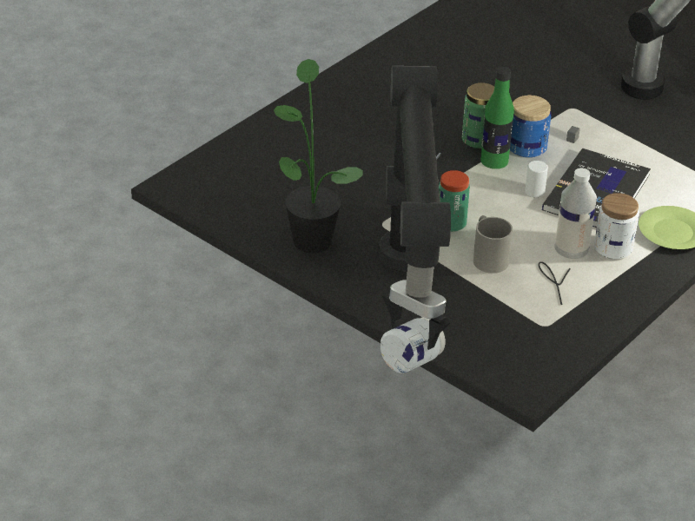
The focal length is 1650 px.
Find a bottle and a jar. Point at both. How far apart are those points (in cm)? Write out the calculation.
Bottle: at (576, 217), depth: about 324.7 cm
Jar: at (456, 195), depth: about 330.6 cm
Offset across the image: about 23.7 cm
Depth offset = 330.6 - 324.7 = 5.9 cm
Distance = sqrt(offset across the image^2 + depth offset^2) = sqrt(23.7^2 + 5.9^2) = 24.4 cm
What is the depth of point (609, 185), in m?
3.480
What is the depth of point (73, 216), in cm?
471.3
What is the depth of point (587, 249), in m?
3.318
